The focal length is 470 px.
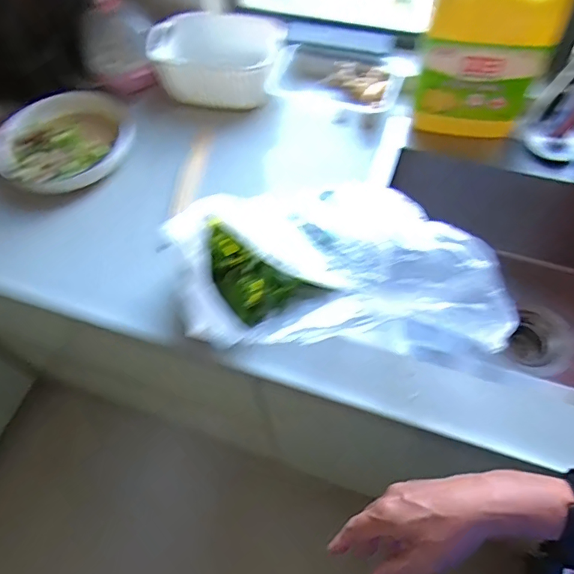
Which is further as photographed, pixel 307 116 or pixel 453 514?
pixel 307 116

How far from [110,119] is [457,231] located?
0.650 metres

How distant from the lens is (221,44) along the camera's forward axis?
2.847ft

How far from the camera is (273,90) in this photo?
0.836 metres

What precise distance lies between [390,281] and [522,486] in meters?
0.208

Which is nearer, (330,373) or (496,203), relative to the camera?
(330,373)

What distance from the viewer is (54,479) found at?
4.879ft

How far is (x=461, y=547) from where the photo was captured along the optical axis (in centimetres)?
39.0

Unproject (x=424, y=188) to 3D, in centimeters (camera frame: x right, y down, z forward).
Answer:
(26.1, -18.8, 90.0)

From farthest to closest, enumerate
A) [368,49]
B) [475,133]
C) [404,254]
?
[368,49]
[475,133]
[404,254]

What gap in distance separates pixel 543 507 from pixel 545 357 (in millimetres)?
475

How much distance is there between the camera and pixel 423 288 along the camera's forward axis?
45.3 centimetres

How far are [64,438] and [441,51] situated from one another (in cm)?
149.0

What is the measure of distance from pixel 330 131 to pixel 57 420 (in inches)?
49.50

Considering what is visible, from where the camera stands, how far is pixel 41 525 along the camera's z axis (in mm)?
1450

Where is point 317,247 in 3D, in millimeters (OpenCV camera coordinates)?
(36, -47, 554)

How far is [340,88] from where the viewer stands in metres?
0.867

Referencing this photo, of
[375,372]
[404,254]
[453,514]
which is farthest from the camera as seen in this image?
[375,372]

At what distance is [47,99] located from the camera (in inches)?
32.73

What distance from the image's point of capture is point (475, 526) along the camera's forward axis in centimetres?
38.5

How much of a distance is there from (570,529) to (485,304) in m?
0.189

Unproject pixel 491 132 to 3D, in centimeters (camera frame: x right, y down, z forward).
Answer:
(33.5, -25.3, 77.5)

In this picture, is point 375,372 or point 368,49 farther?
point 368,49
